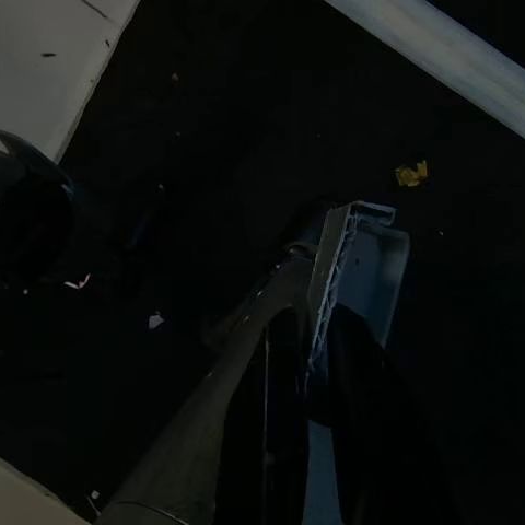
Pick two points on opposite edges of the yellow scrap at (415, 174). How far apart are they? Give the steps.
Actual size ≈ 4.4 cm
Edges: (396, 180), (427, 171)
Size in the image = √((427 - 396)² + (180 - 171)²) = 32 px
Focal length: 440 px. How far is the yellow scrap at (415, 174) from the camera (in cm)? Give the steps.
Depth = focal length · actual size / size in the image = 440 · 4.4 / 32 = 60.5 cm
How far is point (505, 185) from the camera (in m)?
0.606
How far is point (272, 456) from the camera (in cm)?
6.7
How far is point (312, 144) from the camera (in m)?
0.622
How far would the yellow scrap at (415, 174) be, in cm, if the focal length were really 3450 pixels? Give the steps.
Depth = focal length · actual size / size in the image = 3450 · 4.4 / 32 = 474.4 cm
